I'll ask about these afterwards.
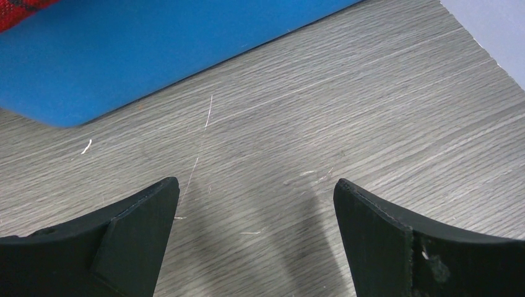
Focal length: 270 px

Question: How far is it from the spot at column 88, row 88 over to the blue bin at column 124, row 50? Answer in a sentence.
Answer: I'd say 3.6 cm.

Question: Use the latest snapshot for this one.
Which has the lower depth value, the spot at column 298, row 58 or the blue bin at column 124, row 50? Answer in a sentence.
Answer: The blue bin at column 124, row 50 is in front.

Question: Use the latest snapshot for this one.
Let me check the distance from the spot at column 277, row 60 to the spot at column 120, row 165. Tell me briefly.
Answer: Straight line: 14.4 cm.

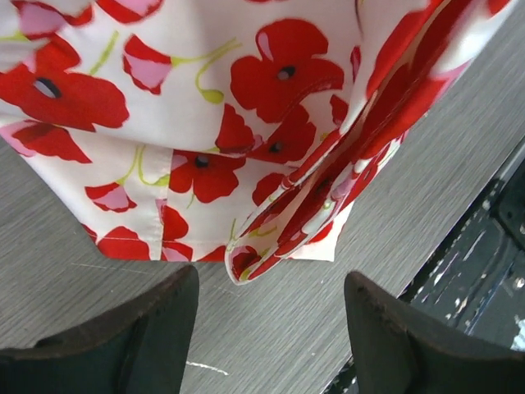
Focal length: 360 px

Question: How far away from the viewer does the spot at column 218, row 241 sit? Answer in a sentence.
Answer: I'd estimate 23.1 cm.

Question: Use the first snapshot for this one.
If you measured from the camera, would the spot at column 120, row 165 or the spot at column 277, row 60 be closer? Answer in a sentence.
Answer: I'd say the spot at column 120, row 165.

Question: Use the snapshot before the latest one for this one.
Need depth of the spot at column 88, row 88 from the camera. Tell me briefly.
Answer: 16.2 cm.

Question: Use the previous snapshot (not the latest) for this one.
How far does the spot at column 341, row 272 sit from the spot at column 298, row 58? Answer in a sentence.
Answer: My estimate is 16.1 cm.

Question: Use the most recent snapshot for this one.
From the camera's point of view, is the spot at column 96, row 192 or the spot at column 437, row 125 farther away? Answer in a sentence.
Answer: The farther one is the spot at column 437, row 125.

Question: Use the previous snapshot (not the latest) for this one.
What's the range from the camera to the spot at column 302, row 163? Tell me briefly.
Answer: Maybe 18.6 cm.

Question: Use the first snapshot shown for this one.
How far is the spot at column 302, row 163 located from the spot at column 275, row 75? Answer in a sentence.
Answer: They're about 7.7 cm apart.

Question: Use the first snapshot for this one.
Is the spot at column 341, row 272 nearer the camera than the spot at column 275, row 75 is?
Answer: Yes

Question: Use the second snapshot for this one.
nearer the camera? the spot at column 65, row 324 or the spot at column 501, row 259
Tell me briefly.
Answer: Looks like the spot at column 65, row 324.

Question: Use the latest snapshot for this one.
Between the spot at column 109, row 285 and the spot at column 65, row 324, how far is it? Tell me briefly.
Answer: Straight line: 3.3 cm.

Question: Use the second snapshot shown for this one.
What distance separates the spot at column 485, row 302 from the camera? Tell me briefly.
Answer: Looks like 30.9 cm.

